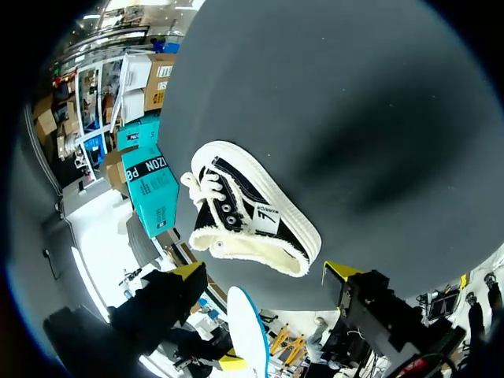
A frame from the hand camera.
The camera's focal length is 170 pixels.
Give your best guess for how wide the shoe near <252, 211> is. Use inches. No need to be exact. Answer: 5 in
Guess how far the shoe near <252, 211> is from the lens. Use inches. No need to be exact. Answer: 8 in
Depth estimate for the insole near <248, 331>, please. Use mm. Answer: 165 mm
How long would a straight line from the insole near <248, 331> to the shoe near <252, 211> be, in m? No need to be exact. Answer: 0.16 m
